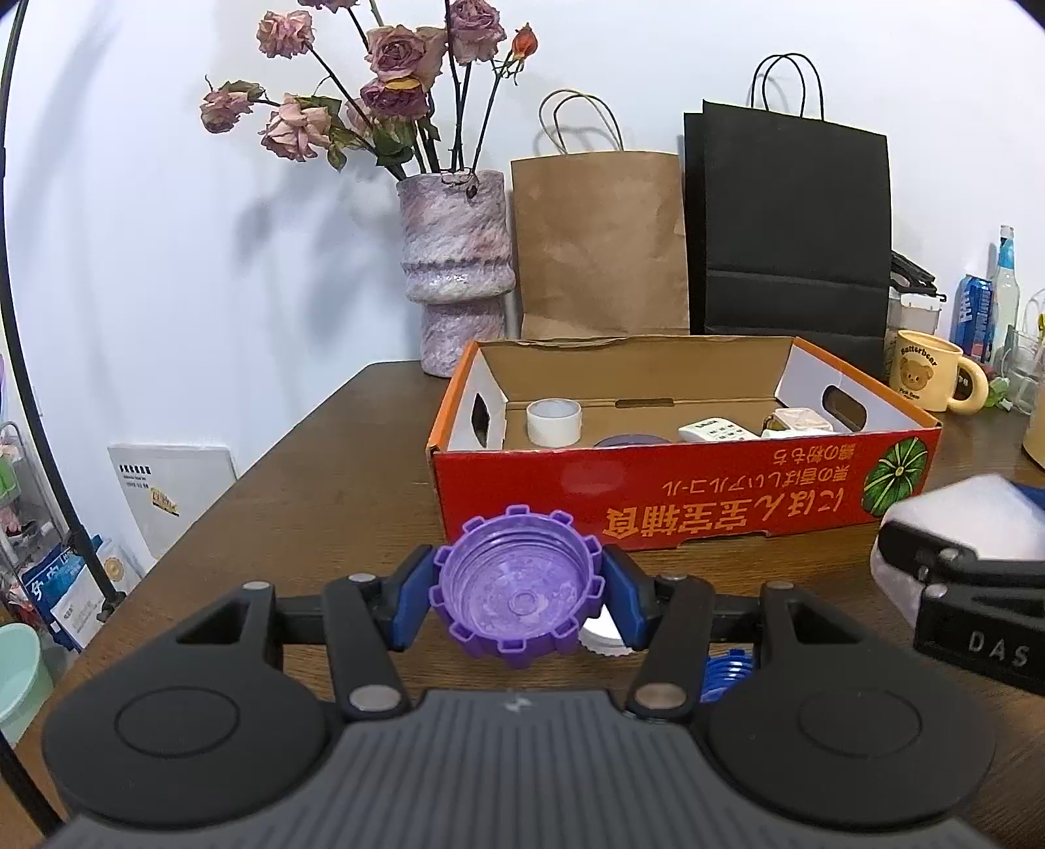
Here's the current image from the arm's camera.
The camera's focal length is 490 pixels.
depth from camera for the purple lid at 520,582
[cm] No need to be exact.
14 centimetres
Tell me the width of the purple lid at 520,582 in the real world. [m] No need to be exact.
0.05 metres
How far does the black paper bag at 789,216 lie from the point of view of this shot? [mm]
440 millimetres
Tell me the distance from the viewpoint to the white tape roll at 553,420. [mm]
376 millimetres
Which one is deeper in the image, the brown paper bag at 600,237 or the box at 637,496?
The brown paper bag
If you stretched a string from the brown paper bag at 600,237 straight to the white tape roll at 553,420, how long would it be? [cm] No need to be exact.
27 centimetres
